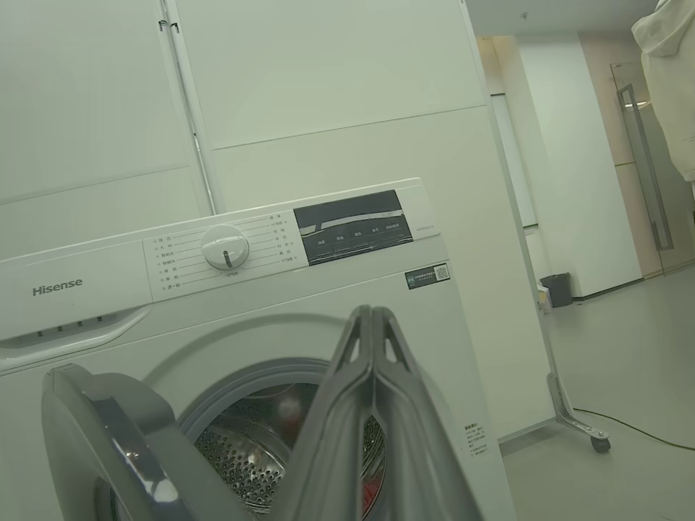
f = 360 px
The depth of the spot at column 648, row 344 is 139.1 cm.
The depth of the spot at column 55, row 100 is 75.1 cm.
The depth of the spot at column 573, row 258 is 208.8 cm.
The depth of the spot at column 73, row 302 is 32.3 cm.
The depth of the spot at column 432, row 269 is 38.5 cm.
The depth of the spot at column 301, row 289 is 35.8 cm.
